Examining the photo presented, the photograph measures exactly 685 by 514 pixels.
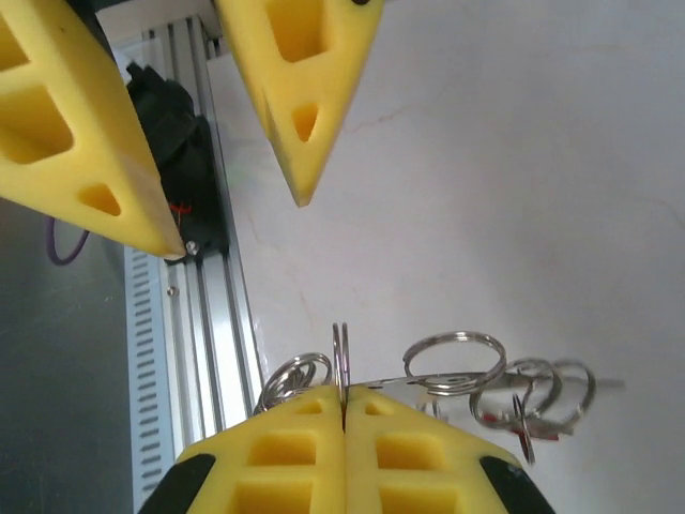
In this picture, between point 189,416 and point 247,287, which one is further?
point 247,287

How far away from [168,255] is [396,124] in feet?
1.454

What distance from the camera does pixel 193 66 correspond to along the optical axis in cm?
57.9

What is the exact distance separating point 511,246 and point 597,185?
0.111m

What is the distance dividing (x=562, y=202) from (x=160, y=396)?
429mm

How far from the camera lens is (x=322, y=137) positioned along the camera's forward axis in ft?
0.249

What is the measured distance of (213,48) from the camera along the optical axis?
600 mm

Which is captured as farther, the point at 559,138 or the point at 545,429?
the point at 559,138

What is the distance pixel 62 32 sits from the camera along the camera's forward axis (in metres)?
0.071

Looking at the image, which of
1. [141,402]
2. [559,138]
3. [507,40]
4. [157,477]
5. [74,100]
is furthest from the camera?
[507,40]

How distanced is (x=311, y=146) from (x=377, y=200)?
1.227ft

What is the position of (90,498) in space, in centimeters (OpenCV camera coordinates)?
(-21.8, 21.1, 36.3)

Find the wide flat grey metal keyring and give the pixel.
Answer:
(455, 364)

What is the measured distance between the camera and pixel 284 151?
0.077 m

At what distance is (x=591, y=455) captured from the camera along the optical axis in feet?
1.047

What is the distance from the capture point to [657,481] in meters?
0.306

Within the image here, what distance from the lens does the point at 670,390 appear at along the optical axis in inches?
12.97

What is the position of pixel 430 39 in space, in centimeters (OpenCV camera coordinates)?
(11.6, -27.8, 53.4)
